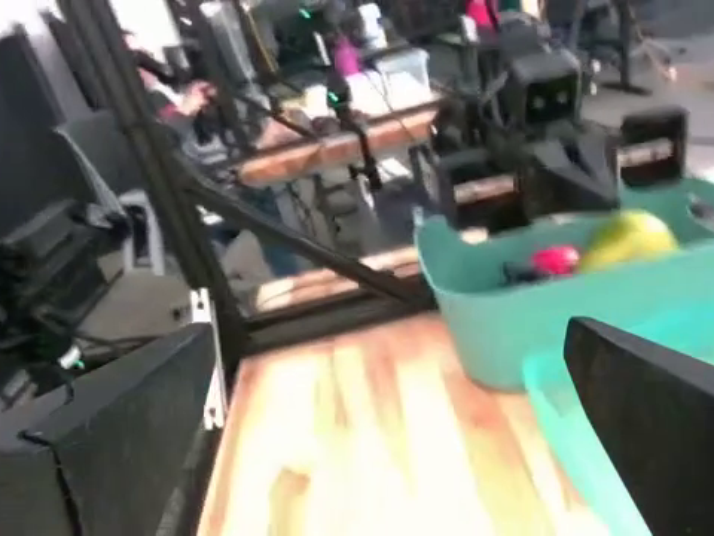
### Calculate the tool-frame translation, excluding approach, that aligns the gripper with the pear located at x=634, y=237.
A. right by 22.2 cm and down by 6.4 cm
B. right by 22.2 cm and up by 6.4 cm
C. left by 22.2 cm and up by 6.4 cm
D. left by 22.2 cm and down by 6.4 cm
A

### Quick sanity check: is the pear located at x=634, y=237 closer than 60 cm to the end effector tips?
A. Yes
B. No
A

